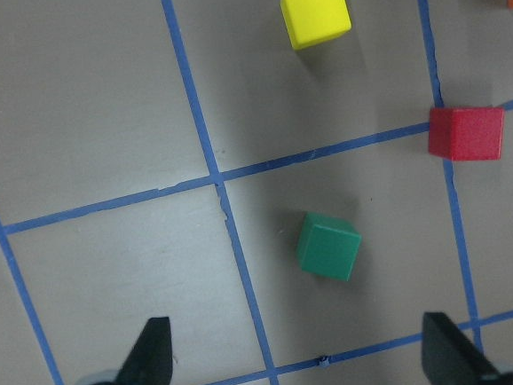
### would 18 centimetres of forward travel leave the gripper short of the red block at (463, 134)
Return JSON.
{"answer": true}

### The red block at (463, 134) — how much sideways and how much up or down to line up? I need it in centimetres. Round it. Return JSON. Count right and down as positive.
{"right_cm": 17, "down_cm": -7}

